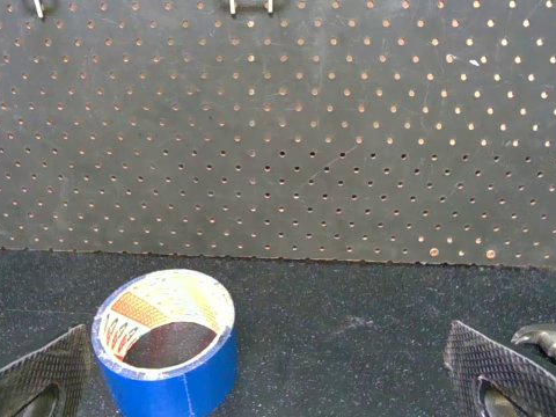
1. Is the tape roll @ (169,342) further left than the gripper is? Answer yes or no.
Yes.
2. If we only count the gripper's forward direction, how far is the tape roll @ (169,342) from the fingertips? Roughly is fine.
0.13 meters.
